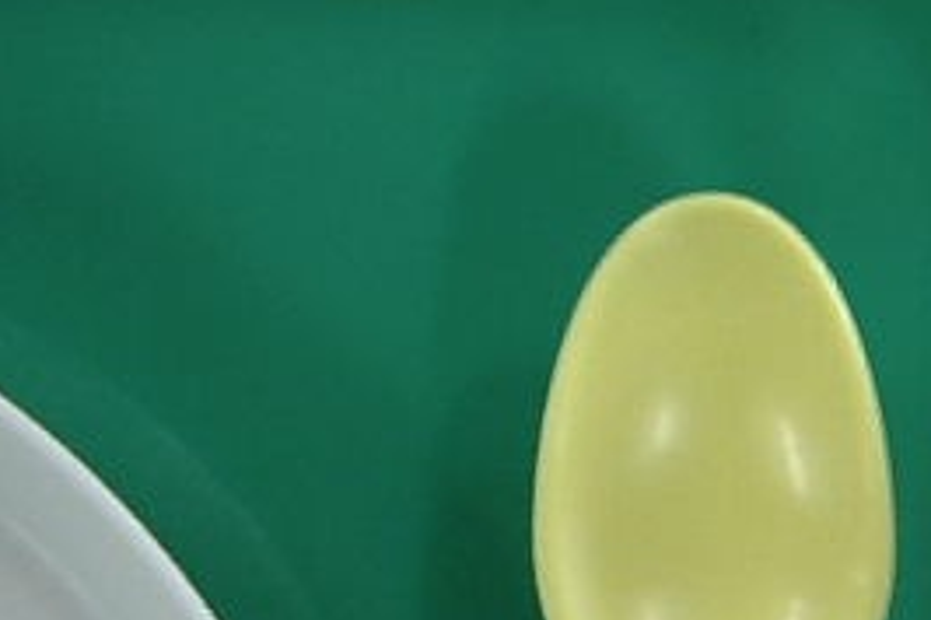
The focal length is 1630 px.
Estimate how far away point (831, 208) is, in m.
0.176
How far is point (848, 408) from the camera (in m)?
0.154
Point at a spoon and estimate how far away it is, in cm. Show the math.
Pixel: (712, 467)
Edge pixels: (540, 591), (887, 591)
Size in pixels = 887 - 540 = 347 px
Actual size ~ 3.2 cm
Distance = focal length * actual size / size in pixels = 1630 * 3.2 / 347 = 15.0 cm
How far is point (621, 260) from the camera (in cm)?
15.8
